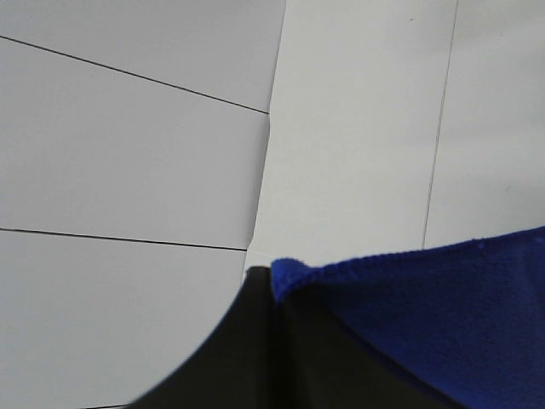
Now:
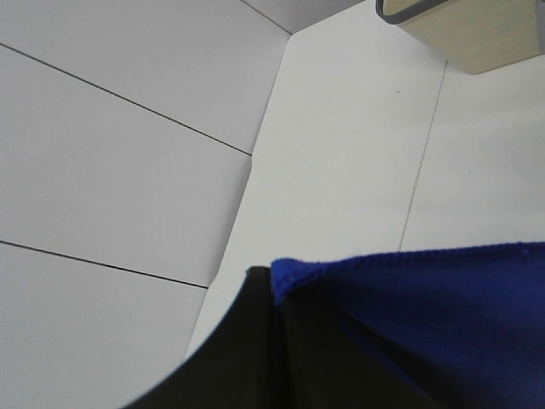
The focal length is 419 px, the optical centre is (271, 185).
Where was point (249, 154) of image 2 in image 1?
[266, 112]
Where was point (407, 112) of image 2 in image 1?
[424, 40]
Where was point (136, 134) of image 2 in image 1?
[150, 109]
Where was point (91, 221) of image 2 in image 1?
[123, 201]
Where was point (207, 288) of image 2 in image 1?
[246, 250]
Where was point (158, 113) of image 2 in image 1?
[169, 85]
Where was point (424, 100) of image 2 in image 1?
[440, 23]
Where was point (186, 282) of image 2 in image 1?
[225, 247]
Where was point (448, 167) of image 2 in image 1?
[474, 91]
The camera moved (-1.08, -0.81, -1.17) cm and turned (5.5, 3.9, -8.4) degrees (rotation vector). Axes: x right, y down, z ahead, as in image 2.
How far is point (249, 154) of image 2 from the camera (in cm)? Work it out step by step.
Match in image 1: (266, 112)
Lens distortion: small
Corrected for the turn = (266, 112) rotated by (-5.5, -3.9, 8.4) degrees = (245, 151)
Disparity in x = 245 - 249 = -4 px, too small to triangulate
Estimated depth ≈ 122.4 cm
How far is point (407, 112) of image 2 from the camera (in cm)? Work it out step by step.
Match in image 1: (424, 40)
Lens distortion: small
Corrected for the turn = (424, 40) rotated by (-5.5, -3.9, 8.4) degrees = (405, 107)
Disparity in y = 107 - 112 = -5 px, too small to triangulate
Estimated depth ≈ 80.8 cm
